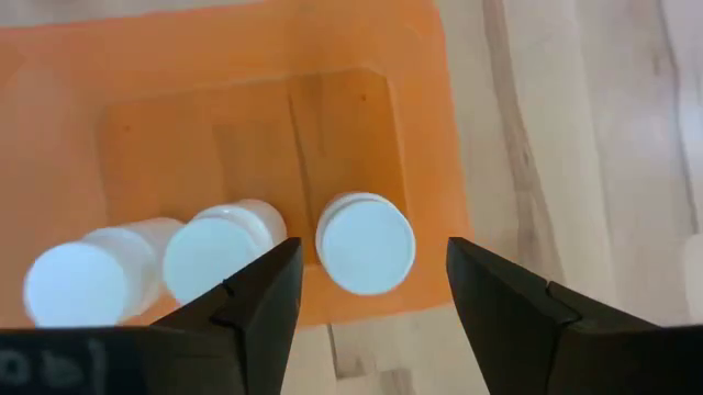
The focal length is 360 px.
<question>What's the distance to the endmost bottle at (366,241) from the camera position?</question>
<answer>Around 13.0 cm</answer>
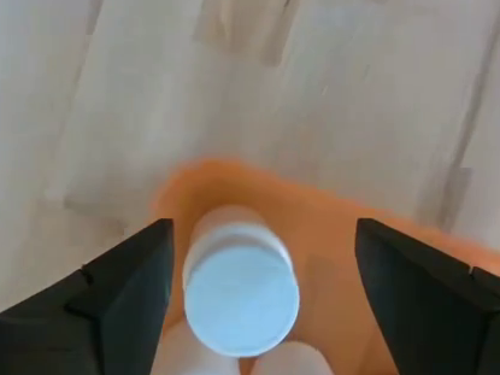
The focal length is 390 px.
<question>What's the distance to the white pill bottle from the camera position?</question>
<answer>Around 11.7 cm</answer>
